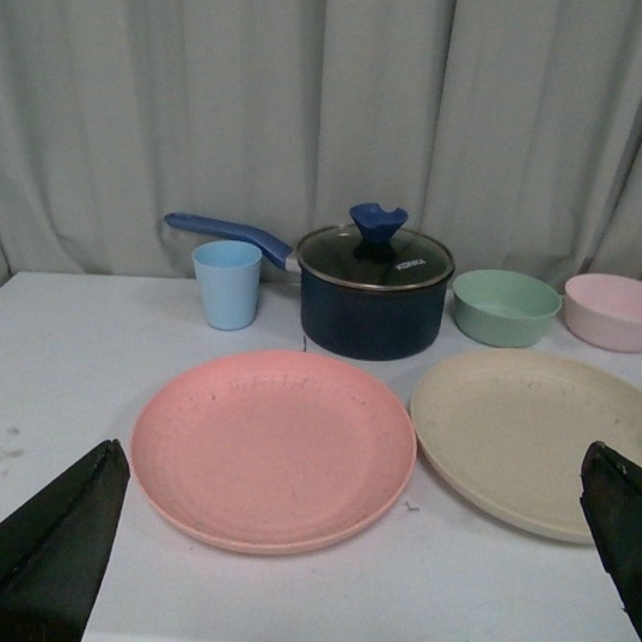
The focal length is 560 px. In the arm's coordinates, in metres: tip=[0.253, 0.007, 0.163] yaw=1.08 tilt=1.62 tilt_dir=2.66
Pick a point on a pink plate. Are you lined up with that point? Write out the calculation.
Pink plate: at (274, 448)
Going straight down, the gripper lands: below the image
Error right in the image ≈ -0.016 m
Error up in the image ≈ 0.291 m
Image right, in the arm's axes = (cos(yaw), sin(yaw)) = (cos(1.08), sin(1.08)) = (0.471, 0.882)
Image up, in the arm's axes = (-sin(yaw), cos(yaw)) = (-0.882, 0.471)
Move = error right × image right + error up × image up = -0.016 × (0.471, 0.882) + 0.291 × (-0.882, 0.471) = (-0.264, 0.123) m
New position = tip + move = (0.253, 0.007) + (-0.264, 0.123) = (-0.011, 0.130) m
Distance to move = √((-0.264)² + 0.123²) = 0.291 m
Lined up (within 0.02 m)? 0.291 ≥ 0.02, so no
